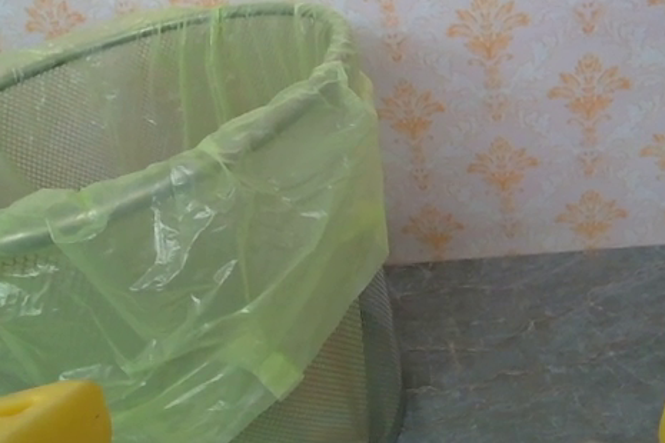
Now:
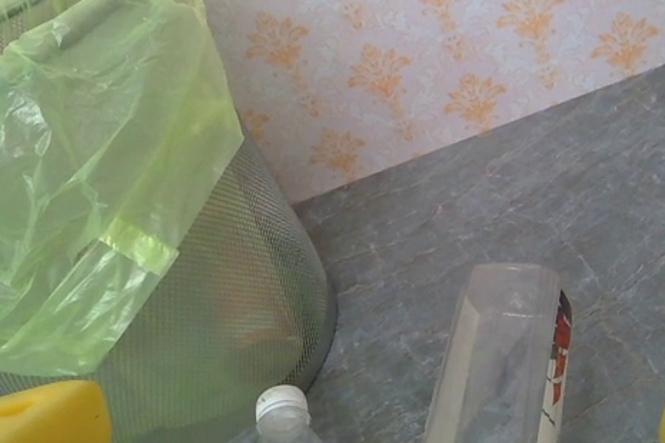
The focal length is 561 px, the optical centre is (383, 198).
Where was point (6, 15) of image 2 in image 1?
[159, 29]
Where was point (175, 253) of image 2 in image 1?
[299, 377]
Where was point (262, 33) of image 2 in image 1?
[397, 99]
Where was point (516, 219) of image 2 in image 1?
[616, 368]
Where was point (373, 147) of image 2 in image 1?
[471, 234]
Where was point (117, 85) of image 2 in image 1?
[299, 198]
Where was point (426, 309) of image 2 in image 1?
out of view
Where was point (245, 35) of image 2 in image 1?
[380, 96]
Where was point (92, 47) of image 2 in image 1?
[284, 155]
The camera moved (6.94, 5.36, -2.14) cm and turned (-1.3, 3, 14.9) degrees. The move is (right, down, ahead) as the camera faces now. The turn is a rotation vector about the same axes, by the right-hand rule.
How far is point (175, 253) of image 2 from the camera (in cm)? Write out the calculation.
Match in image 1: (299, 377)
Lens distortion: small
Without the rotation = (299, 377) rotated by (1.3, -3, -14.9) degrees = (317, 384)
Disparity in x = 317 - 175 = 142 px
Pixels from centre = 317 - 383 = -66 px
Depth = (focal length · move right - pixels from centre · move ahead) / disparity = (561 · 6.94 - (-66) · (-2.14)) / 142 = (3893.34 - 141.24) / 142 = 3752.1 / 142 = 26.4 cm
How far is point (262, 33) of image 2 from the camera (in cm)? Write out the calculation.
Match in image 1: (397, 99)
Lens distortion: small
Without the rotation = (397, 99) rotated by (1.3, -3, -14.9) degrees = (340, 89)
Disparity in x = 340 - 262 = 78 px
Pixels from centre = 340 - 383 = -43 px
Depth = (focal length · move right - pixels from centre · move ahead) / disparity = (561 · 6.94 - (-43) · (-2.14)) / 78 = (3893.34 - 92.02) / 78 = 3801.32 / 78 = 48.7 cm
